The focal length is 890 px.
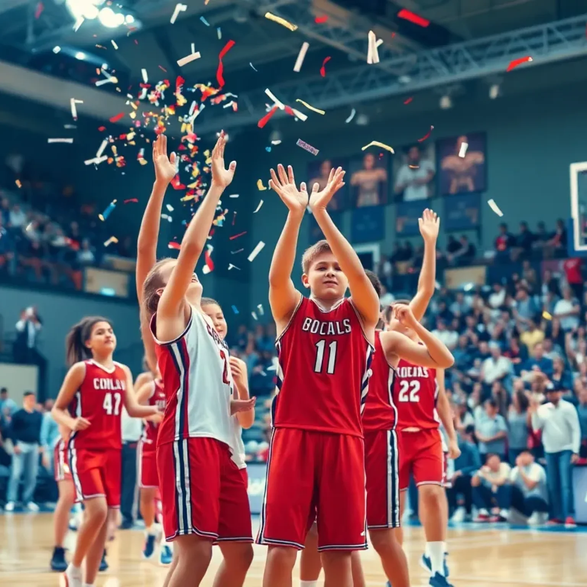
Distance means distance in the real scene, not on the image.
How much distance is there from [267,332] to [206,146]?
5.13 metres

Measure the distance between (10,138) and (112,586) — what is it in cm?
1809

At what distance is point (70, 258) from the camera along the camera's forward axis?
815 inches

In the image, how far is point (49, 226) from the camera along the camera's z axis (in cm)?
2091

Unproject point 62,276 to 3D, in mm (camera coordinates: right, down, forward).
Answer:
(-5401, -397, 20703)

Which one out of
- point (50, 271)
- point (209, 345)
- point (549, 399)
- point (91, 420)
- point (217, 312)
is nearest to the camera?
point (209, 345)

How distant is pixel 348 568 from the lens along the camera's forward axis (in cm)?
359

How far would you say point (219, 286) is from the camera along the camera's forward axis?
74.2ft

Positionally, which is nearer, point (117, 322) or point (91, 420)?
point (91, 420)

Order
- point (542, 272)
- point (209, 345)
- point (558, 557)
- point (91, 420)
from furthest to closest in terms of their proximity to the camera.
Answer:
1. point (542, 272)
2. point (558, 557)
3. point (91, 420)
4. point (209, 345)

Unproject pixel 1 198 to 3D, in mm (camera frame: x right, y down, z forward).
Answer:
(-6676, -2164, 20297)

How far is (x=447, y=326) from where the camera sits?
55.4ft

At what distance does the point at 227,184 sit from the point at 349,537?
1.55 meters

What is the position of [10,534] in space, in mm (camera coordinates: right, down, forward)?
(-3343, 2855, 10492)

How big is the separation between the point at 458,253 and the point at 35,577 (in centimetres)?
1400

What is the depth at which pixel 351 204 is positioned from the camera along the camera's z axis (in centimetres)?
2197

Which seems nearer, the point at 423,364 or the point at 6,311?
the point at 423,364

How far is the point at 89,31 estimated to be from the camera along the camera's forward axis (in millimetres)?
19156

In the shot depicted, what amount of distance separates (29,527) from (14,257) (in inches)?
363

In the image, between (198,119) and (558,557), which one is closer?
(558,557)

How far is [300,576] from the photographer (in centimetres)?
429

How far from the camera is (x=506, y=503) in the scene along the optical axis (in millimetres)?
12219

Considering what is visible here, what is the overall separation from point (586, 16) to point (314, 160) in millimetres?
8247
